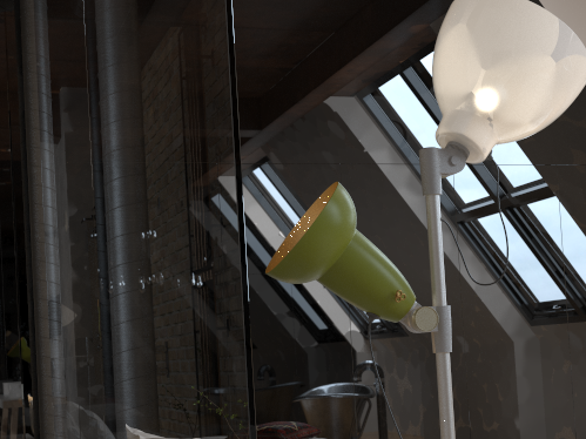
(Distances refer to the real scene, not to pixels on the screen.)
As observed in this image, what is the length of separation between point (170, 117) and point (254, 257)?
138 inches

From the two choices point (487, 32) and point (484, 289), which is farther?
point (484, 289)

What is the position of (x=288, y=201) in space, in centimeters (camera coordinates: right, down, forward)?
(-2, -9, 543)

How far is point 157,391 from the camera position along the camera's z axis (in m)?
2.01

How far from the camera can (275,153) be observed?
544 cm

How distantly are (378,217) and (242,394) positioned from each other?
165 inches

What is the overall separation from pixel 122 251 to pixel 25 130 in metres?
2.88

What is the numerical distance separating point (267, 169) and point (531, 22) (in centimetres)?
380

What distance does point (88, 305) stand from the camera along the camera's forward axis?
294cm

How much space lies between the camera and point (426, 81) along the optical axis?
5776 millimetres

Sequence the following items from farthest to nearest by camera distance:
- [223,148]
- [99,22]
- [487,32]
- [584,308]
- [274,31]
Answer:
1. [584,308]
2. [274,31]
3. [99,22]
4. [487,32]
5. [223,148]

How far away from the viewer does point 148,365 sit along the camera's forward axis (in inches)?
82.5

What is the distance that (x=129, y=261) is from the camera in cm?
228

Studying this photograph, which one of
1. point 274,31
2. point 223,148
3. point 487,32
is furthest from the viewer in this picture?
point 274,31

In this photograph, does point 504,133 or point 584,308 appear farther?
point 584,308

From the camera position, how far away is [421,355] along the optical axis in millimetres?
5539

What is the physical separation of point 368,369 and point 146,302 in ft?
11.3

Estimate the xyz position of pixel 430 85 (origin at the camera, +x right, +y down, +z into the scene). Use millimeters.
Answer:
(754, -733, 5780)

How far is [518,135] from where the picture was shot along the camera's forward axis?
1714mm

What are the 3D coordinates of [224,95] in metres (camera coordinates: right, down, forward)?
(-0.10, -0.17, 1.49)

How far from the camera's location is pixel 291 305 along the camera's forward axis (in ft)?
17.5

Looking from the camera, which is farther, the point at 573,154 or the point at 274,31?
the point at 573,154

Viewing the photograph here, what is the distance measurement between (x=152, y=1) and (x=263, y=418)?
139 inches
